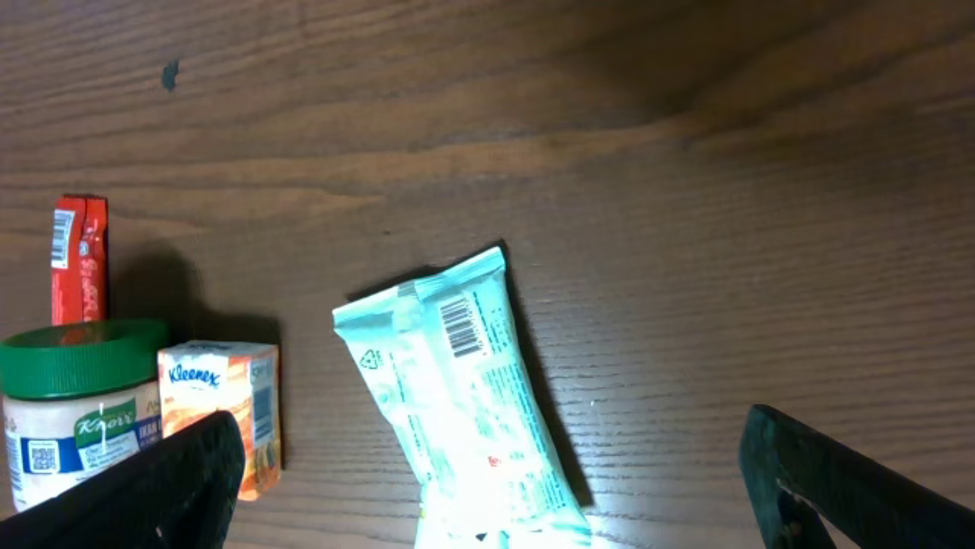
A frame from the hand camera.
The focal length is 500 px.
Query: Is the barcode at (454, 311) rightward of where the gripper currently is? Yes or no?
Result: No
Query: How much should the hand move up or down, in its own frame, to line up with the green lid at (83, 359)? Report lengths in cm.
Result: 5.7 cm down
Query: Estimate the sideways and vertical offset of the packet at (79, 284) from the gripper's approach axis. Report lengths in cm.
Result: 22.5 cm left and 4.8 cm down
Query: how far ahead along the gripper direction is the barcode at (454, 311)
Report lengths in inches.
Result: About 4.6 in
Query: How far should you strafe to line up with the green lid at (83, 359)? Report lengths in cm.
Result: 18.3 cm left
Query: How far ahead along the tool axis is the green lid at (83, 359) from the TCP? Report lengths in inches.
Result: About 4.5 in
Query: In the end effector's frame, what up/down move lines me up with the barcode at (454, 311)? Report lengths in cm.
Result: 3.3 cm down
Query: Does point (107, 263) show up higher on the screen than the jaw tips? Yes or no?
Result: Yes
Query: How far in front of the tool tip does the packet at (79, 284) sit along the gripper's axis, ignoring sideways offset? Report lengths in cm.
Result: About 17.1 cm
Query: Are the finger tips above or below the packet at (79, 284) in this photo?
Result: Below
